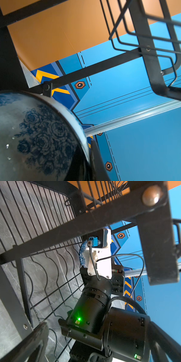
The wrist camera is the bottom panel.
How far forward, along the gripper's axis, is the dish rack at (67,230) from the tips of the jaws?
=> Estimated 0.025 m.
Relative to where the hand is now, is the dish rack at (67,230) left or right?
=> For the dish rack at (67,230), it's left.
